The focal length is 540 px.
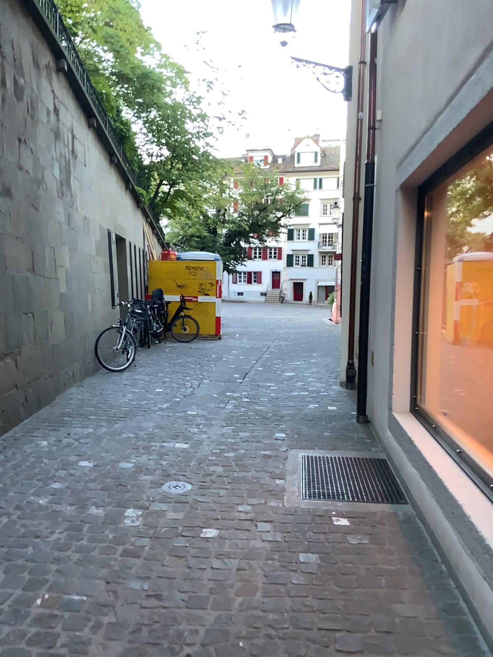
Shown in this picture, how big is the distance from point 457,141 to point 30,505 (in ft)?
9.88

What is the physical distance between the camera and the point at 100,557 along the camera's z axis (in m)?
2.59

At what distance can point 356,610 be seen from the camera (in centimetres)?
218

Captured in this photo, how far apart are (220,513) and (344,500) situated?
77 cm

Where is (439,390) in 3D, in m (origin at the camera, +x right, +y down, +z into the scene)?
(1.17, 0.42, 3.30)

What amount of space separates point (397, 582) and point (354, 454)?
1.93m

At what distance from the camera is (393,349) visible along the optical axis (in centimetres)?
417

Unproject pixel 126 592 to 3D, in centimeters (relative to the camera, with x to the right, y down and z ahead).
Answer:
(-51, 115, 231)

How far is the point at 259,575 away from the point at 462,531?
91 cm

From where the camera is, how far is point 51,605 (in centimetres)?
219

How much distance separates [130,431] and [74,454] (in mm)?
769

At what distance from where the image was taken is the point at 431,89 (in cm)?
293

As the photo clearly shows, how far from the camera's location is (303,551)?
268 cm

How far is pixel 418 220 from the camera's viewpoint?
3998mm

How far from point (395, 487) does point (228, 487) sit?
3.69 ft

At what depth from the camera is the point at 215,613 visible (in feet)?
7.13

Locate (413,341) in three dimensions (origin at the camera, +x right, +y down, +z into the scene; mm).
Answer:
(1272, 152, 4125)

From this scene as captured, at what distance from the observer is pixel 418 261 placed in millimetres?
4035
